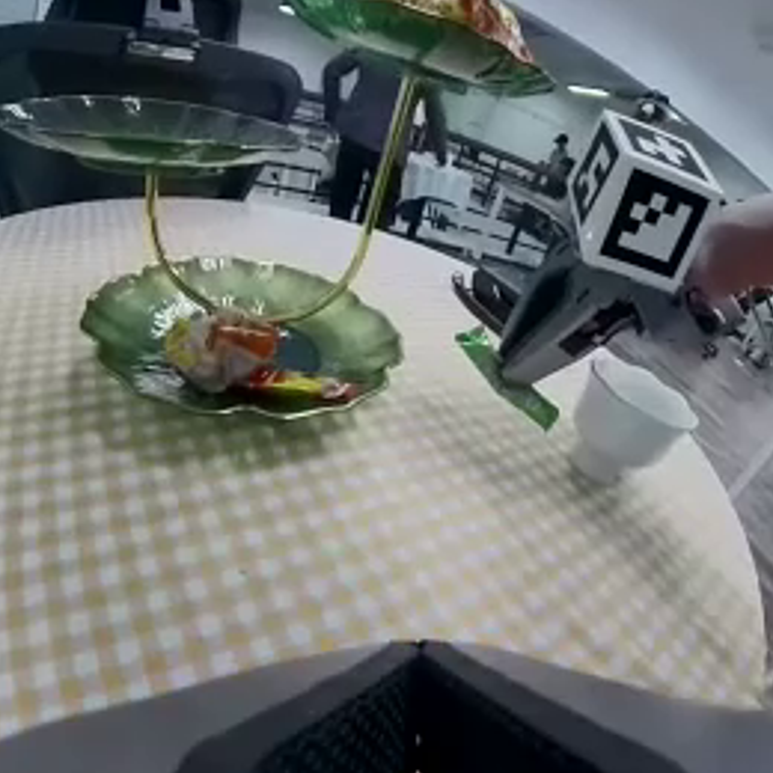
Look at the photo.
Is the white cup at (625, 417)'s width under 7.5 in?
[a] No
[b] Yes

[b] Yes

